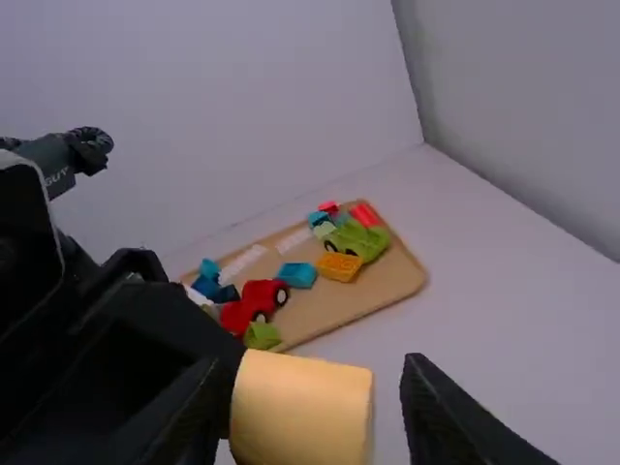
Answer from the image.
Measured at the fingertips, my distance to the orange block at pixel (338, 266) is 420 millimeters.
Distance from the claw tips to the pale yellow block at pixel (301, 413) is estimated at 15 millimeters.
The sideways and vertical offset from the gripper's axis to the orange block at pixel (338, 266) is 34 millimeters to the right and 188 millimeters down.
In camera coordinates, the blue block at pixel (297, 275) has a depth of 529 millimeters.
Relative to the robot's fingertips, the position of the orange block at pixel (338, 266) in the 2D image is higher.
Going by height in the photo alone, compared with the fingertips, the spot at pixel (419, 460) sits lower.
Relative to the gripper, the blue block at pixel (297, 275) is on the left.
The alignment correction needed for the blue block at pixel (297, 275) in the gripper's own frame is 21 millimeters to the left and 206 millimeters down.
